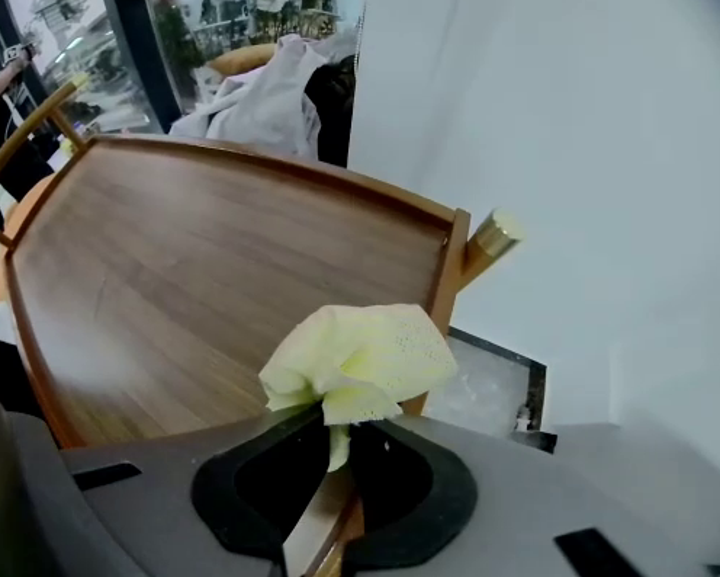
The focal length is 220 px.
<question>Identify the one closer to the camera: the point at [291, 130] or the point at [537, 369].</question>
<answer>the point at [291, 130]</answer>
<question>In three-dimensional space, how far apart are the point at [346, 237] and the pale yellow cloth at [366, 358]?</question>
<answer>around 8.7 centimeters</answer>
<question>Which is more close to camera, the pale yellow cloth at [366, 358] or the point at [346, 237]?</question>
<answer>the pale yellow cloth at [366, 358]</answer>
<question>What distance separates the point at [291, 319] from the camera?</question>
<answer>around 12.8 centimeters</answer>
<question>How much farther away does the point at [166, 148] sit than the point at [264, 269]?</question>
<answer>around 4.4 centimeters</answer>
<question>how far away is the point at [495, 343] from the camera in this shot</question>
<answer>around 79.6 centimeters</answer>
